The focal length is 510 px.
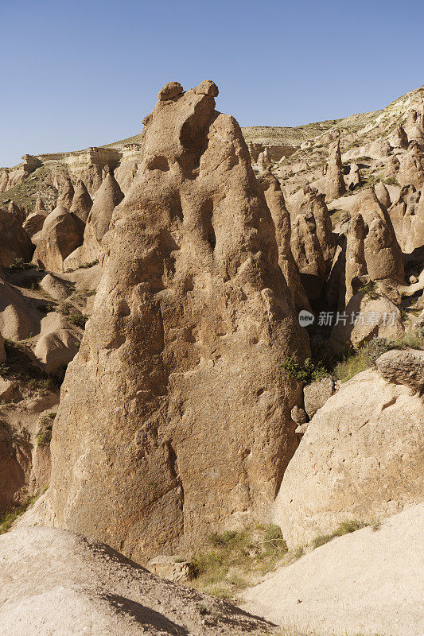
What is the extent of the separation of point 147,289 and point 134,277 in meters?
0.46

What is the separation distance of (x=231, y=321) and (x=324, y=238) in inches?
409

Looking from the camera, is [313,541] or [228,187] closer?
[313,541]

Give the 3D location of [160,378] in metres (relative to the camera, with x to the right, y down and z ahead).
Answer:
(-1.29, 1.52, 12.82)

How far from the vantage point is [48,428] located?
19.6 metres

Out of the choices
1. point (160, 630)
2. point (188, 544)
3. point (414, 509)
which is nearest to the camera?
point (160, 630)

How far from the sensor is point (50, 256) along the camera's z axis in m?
37.8

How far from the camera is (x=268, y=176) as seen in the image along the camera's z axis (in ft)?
62.7

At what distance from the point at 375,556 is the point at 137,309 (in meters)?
7.57

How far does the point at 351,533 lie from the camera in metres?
9.88

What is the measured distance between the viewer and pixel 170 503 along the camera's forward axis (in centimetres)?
1209

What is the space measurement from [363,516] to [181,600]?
4.22 meters

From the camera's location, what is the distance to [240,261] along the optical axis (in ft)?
42.8

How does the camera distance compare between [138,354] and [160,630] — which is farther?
[138,354]

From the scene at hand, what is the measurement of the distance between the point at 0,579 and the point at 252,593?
15.6 ft

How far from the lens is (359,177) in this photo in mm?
45906

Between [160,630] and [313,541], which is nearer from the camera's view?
[160,630]

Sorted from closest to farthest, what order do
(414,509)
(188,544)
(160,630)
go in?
1. (160,630)
2. (414,509)
3. (188,544)

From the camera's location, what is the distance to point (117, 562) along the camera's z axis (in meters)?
8.49

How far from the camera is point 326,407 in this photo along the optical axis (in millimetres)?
11648

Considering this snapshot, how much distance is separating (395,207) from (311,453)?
20414 mm

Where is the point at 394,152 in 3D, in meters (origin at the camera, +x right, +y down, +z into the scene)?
(19.61, -17.85, 55.28)

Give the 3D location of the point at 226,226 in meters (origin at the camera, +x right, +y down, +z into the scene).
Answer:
(0.37, -2.37, 13.38)
